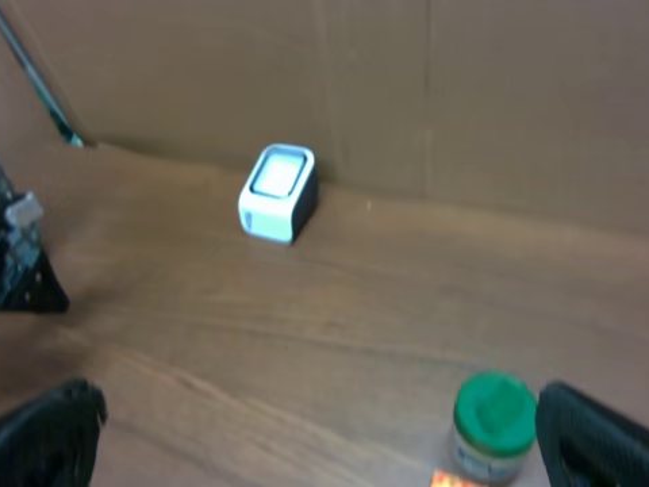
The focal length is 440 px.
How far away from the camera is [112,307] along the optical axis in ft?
2.00

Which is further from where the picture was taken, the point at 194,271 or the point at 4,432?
the point at 194,271

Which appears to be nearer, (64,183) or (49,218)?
(49,218)

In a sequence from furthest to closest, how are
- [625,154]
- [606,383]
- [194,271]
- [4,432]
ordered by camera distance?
1. [194,271]
2. [625,154]
3. [606,383]
4. [4,432]

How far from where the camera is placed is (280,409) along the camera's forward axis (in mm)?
469

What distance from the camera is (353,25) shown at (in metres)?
0.54

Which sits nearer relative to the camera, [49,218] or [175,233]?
[175,233]

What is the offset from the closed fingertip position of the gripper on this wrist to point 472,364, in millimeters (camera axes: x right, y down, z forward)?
(160, 97, 379)

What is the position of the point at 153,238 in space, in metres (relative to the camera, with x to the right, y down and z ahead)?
(-0.273, -0.008, 0.701)

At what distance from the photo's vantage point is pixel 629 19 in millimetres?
417

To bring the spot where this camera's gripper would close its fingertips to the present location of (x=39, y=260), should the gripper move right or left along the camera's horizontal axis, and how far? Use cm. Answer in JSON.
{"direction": "left", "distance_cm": 28.5}

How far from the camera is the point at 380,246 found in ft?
2.02

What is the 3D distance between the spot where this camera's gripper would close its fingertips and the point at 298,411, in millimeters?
398

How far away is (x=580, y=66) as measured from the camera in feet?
1.51

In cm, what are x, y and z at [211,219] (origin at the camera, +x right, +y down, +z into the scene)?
(-18.3, -3.8, 71.4)

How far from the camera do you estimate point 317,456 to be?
0.43 m

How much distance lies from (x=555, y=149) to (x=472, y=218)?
142 mm

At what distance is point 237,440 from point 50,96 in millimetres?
888

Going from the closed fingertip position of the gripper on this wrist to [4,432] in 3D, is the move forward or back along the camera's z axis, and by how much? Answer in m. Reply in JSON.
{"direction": "back", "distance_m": 0.025}

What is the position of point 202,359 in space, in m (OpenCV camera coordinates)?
(-0.147, 0.139, 0.528)

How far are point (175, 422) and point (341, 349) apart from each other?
19.8cm

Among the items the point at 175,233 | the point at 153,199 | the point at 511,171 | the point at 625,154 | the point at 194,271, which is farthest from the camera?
the point at 153,199

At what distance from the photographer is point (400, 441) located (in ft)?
1.40

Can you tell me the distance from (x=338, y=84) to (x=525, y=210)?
1.035 feet

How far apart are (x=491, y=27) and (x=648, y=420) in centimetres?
42.4

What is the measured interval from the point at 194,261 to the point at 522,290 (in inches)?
17.79

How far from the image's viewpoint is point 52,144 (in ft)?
3.27
